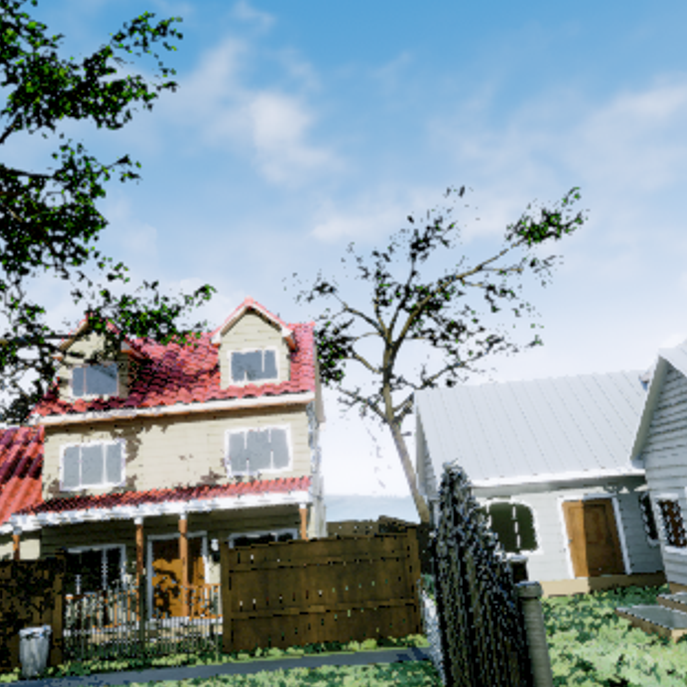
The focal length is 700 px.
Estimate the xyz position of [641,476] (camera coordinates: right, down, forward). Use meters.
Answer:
(8.74, 3.87, 21.29)

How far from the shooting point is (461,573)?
28.3 feet

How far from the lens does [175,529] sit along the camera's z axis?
20.7m

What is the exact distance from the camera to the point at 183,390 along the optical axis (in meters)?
21.6

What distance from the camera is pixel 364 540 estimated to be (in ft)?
55.2

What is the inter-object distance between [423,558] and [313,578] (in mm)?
14765

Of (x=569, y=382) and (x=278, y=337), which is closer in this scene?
(x=278, y=337)

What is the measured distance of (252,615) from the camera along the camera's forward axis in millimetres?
16451

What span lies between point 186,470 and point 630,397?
1456cm

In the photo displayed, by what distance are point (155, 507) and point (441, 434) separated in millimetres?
9066

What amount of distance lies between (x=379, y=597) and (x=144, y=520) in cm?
795

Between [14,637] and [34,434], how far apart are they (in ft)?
32.7

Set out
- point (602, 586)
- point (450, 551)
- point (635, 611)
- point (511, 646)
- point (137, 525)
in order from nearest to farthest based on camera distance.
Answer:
point (511, 646)
point (450, 551)
point (635, 611)
point (137, 525)
point (602, 586)

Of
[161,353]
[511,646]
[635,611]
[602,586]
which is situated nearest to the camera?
[511,646]

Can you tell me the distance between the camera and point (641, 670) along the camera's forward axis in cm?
1174

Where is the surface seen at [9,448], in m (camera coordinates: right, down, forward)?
(-11.67, 3.61, 24.53)

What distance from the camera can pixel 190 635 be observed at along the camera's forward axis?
59.5 feet

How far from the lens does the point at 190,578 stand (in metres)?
20.5

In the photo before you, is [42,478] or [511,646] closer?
[511,646]

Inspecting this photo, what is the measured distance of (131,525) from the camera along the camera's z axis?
2078 centimetres

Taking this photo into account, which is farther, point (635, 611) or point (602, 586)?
point (602, 586)

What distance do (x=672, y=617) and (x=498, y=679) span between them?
994 centimetres

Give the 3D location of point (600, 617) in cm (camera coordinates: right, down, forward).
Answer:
(584, 623, 1674)
